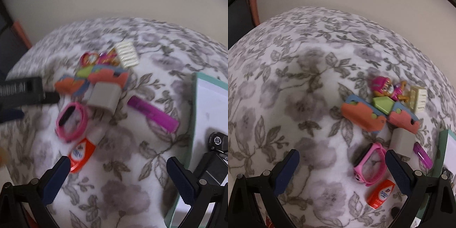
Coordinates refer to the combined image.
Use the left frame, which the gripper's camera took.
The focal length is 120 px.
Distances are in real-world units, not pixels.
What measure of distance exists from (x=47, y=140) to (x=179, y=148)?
21.4 centimetres

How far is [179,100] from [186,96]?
18 mm

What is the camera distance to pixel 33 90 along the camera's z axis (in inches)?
2.90

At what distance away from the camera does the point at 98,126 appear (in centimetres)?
17.3

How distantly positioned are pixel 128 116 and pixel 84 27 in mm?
503

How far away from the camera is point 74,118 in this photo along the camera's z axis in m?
0.189

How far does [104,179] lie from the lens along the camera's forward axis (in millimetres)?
136

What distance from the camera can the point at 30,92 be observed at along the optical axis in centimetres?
7.3

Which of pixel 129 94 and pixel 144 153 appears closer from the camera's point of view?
pixel 144 153

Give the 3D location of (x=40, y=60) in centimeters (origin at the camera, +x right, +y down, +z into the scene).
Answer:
(-29.0, -21.7, 34.9)

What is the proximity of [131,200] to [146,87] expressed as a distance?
17.4 cm

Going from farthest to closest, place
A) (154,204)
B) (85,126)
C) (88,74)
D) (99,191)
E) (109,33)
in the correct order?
(109,33)
(88,74)
(85,126)
(99,191)
(154,204)

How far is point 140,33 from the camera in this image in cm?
28.0

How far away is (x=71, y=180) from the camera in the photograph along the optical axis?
14.1 cm

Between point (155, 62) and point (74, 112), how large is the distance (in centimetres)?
18.8

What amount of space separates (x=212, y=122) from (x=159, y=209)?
153mm

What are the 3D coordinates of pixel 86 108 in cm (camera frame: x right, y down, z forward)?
(-4.5, -0.9, 19.1)

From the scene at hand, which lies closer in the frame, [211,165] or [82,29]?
[211,165]

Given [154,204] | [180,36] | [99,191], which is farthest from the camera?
[180,36]

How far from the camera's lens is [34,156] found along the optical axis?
0.560 ft

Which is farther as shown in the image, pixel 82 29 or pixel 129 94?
pixel 82 29

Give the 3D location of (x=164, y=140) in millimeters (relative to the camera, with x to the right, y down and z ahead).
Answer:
(68, 35, 144)

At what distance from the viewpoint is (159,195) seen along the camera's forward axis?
11.1 centimetres
